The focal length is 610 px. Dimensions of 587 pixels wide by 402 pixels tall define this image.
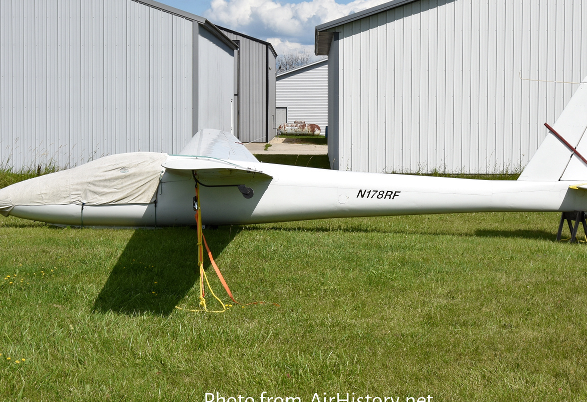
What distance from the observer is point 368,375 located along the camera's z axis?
4.64 m

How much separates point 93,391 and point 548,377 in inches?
132

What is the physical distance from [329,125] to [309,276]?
58.9ft

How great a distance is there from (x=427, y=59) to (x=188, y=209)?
10.0m

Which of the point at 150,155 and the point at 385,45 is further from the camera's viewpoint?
the point at 385,45

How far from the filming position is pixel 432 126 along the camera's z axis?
1704 cm

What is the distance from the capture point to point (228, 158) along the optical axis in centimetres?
922

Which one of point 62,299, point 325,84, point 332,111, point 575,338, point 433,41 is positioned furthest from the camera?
point 325,84

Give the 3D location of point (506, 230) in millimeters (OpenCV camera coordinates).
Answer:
(3696, 516, 10488)

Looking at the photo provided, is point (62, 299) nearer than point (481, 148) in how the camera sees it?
Yes

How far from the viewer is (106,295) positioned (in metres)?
6.61

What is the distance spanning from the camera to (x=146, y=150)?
57.7 feet

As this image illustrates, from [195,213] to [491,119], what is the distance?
10491mm

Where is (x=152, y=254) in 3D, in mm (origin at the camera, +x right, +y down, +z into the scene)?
(-1866, 709, 8174)

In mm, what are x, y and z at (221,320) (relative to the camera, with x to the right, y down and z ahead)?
(-686, 1132, 5854)

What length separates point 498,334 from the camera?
17.9ft

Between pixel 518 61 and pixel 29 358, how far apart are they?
15301 millimetres

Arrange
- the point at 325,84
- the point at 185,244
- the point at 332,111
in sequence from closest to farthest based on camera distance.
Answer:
the point at 185,244 → the point at 332,111 → the point at 325,84

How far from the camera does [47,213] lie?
9.75m

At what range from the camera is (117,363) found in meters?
4.88

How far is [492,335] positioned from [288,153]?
25.3 m

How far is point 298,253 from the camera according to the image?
8385mm

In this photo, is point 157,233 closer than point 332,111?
Yes
